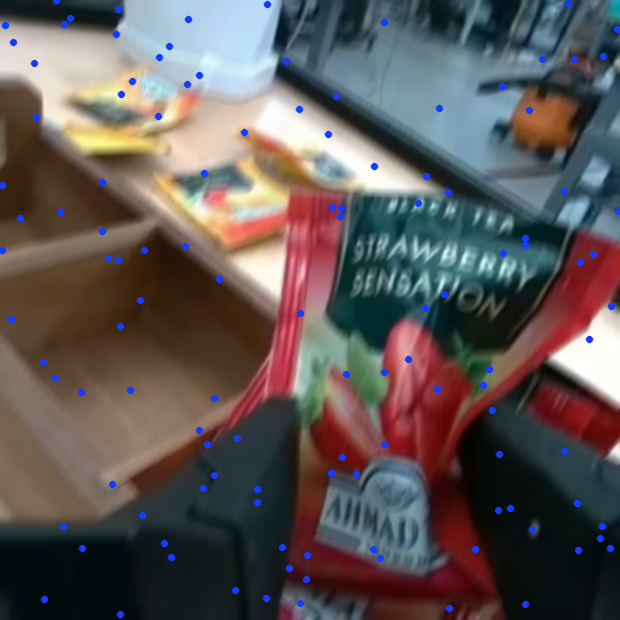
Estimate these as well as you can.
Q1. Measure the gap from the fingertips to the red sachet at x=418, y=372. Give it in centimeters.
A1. I'd put it at 2 centimetres.

